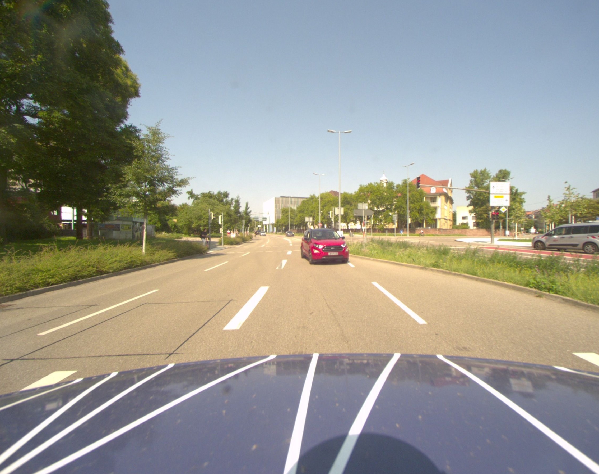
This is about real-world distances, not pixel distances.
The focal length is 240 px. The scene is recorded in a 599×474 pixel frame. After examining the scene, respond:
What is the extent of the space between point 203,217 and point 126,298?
140 ft

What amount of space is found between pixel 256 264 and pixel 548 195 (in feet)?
116

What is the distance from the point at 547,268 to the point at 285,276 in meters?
7.54

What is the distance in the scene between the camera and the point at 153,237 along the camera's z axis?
1130 inches

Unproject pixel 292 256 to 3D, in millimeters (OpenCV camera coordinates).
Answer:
(-351, 1228, 15407)

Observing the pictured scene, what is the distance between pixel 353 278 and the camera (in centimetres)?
820

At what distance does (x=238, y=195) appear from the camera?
31489 millimetres

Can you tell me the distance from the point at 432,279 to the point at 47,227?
1428 inches

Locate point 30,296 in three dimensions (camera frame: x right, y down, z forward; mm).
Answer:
(-7169, 1590, 7046)

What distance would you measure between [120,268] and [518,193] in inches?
3708

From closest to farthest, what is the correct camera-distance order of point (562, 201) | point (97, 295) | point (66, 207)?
1. point (97, 295)
2. point (66, 207)
3. point (562, 201)

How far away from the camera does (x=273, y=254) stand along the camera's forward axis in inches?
669

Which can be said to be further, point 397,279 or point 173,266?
point 173,266

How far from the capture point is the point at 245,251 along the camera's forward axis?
789 inches

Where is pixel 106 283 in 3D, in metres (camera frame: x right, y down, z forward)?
(-6.64, 1.61, 8.90)

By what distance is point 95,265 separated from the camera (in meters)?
8.90

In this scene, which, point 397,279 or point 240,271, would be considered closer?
point 397,279

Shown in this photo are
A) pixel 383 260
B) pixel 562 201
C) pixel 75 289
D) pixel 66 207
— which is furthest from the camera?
pixel 562 201

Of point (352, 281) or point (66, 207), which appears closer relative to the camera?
point (352, 281)

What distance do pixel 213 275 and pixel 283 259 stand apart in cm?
498

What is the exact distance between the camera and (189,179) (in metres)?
13.9

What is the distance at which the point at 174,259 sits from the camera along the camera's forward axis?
14.0 metres

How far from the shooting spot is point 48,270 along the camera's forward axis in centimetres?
744
